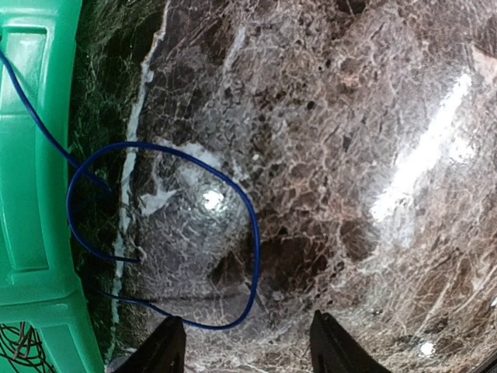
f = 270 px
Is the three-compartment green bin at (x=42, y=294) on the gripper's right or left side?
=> Left.
